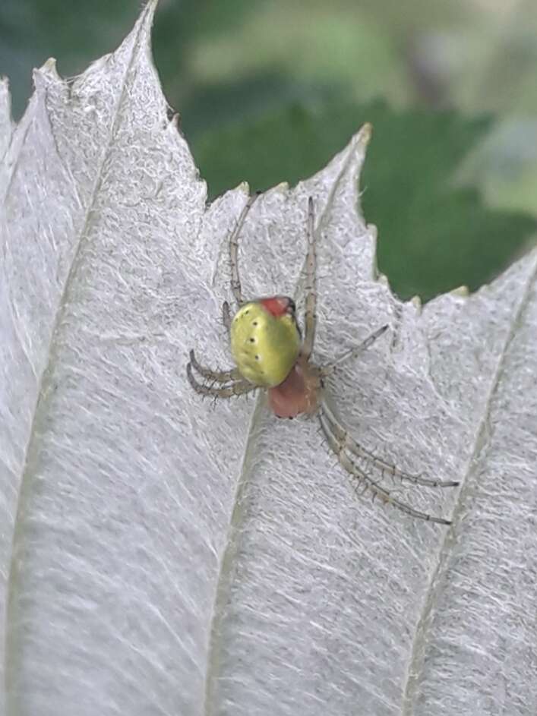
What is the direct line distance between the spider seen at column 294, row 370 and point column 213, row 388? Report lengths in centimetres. 0.4 cm
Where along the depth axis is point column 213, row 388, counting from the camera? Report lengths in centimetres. 7.1 cm
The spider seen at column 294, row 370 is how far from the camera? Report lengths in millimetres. 72 mm
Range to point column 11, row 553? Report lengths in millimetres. 77 mm
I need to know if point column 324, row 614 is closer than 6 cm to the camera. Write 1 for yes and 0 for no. 0
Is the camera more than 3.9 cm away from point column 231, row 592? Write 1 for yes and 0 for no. 1
